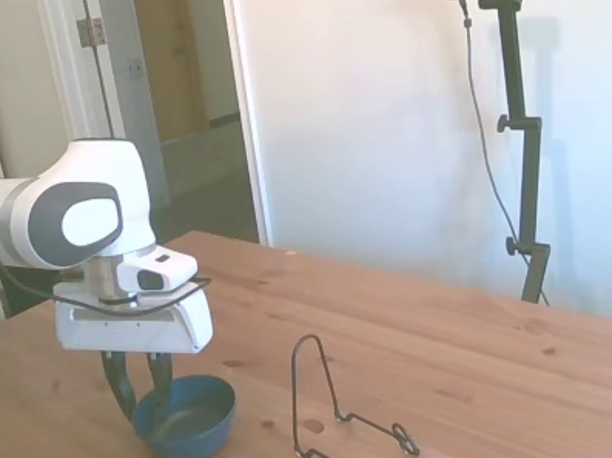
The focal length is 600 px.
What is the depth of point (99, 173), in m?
0.651
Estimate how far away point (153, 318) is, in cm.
69.6
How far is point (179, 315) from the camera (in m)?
0.681
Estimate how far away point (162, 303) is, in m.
0.684
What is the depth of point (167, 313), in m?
0.691
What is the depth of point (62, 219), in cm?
59.0
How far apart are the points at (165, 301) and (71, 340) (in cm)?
15.3
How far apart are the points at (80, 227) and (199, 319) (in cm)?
17.5
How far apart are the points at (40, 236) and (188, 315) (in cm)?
18.6
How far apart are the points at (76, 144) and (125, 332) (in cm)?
22.8
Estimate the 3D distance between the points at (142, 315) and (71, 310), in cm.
9.9
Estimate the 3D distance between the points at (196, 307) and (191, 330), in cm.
2.6
